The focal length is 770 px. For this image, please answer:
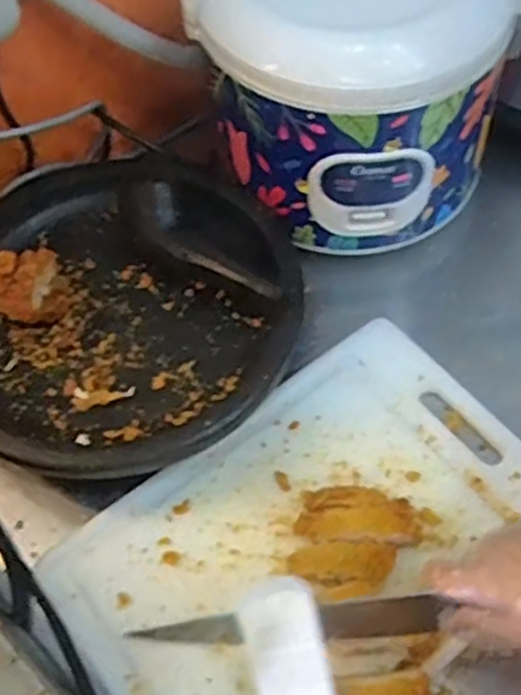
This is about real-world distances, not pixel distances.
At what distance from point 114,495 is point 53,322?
14.8 centimetres

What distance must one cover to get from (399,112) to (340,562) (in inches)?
12.79

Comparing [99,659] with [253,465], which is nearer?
[99,659]

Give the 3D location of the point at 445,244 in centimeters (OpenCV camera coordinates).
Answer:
(17.7, -9.8, 71.8)

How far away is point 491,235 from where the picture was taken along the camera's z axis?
2.378ft

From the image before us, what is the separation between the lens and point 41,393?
0.607 meters

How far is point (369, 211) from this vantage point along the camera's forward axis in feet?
2.098

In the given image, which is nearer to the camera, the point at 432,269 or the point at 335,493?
the point at 335,493

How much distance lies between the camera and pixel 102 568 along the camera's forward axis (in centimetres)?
56.5

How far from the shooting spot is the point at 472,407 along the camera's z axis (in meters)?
0.612

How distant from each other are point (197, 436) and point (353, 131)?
251mm

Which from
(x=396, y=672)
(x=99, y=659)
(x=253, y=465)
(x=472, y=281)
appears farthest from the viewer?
(x=472, y=281)

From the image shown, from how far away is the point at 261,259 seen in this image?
630mm

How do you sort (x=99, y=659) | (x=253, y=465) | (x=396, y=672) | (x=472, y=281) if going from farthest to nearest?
(x=472, y=281) > (x=253, y=465) > (x=99, y=659) > (x=396, y=672)

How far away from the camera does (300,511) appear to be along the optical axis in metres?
0.563

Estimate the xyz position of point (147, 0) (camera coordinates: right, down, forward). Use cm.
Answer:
(-9.3, -28.9, 66.1)

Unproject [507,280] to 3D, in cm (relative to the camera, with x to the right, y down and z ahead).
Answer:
(23.1, -6.3, 70.0)

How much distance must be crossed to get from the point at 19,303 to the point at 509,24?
0.440 m

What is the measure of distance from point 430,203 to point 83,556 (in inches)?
15.79

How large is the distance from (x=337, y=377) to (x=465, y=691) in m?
0.260

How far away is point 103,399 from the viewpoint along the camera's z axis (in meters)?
0.601

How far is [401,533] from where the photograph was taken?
20.98 inches

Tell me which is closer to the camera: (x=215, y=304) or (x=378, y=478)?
(x=378, y=478)
